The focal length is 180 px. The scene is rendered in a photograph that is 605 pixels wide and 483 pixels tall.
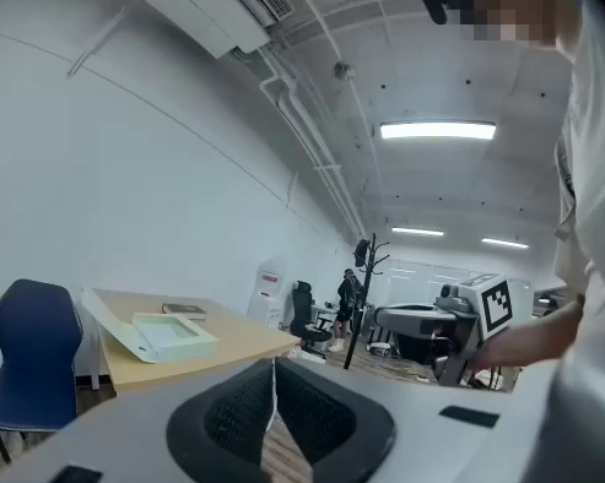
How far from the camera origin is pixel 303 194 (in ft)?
9.96

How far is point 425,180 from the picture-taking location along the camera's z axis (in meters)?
3.67

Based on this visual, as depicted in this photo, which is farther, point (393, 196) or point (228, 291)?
point (393, 196)

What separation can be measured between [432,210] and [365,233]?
195.3 centimetres

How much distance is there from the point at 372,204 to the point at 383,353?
152.61 inches

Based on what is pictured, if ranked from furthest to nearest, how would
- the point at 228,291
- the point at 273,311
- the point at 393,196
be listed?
the point at 393,196 → the point at 273,311 → the point at 228,291

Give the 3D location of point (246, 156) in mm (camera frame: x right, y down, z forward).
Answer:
(-581, -938, 1874)

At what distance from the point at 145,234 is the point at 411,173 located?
4455 mm

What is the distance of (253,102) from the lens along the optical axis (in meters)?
1.89

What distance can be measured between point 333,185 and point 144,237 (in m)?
2.69

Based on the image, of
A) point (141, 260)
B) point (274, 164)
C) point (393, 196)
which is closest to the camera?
point (141, 260)

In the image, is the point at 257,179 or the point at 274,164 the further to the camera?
the point at 274,164

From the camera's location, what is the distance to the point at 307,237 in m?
3.24

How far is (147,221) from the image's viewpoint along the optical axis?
103.7 centimetres

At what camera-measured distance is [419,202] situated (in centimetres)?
454.1

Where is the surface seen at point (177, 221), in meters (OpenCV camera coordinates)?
(-0.967, -0.183, 1.248)

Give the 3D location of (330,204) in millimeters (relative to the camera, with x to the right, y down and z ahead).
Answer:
(628, -827, 4131)

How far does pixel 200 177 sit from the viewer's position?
141.5 cm

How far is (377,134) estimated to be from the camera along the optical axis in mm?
2925

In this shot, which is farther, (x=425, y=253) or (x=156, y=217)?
(x=425, y=253)

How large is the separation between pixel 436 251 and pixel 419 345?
20.146 ft

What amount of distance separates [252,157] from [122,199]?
1401 mm

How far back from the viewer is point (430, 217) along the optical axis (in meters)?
4.93
